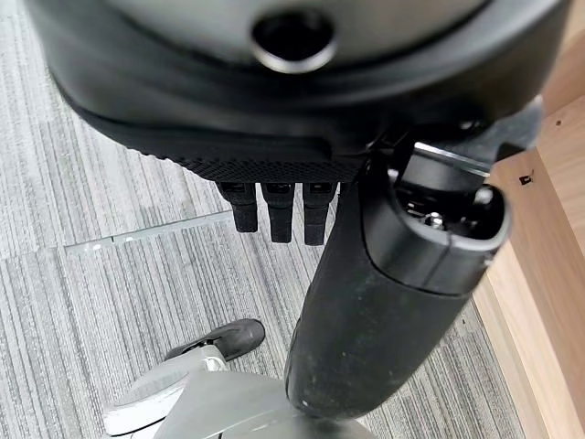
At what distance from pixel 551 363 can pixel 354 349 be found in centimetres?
81.6

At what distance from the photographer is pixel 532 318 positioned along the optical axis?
0.642 m

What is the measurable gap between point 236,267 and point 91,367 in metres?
0.286

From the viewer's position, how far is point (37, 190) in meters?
0.503

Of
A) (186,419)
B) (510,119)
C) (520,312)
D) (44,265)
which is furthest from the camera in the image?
(520,312)

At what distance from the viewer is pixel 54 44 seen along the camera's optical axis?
0.043 meters

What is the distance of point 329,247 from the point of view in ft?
0.256

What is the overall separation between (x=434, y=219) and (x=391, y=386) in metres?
0.053

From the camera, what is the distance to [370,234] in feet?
0.205

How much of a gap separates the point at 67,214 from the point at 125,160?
141mm

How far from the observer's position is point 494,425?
0.641m

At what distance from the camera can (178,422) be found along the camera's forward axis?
15.6cm

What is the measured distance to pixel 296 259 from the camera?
0.599m

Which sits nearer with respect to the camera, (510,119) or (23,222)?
(510,119)

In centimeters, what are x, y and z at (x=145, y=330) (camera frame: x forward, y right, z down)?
(50.2, -28.9, 18.0)

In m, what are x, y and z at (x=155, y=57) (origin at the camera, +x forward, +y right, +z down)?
(0.042, -0.023, -0.026)
